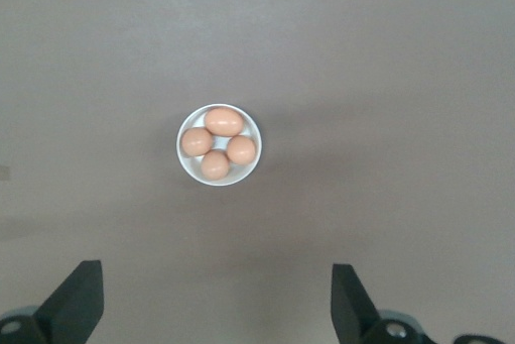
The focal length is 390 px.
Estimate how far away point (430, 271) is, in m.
0.650
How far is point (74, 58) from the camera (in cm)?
57.1
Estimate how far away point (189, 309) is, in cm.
64.7
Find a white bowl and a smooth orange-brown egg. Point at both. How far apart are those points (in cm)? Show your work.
White bowl: pixel (238, 173), depth ≈ 56.3 cm
Smooth orange-brown egg: pixel (216, 165), depth ≈ 54.9 cm
Offset across the image ≈ 3.3 cm
Depth offset = 56.3 - 54.9 = 1.4 cm
Total distance = √(offset across the image² + depth offset²) = √(3.3² + 1.4²) = 3.6 cm
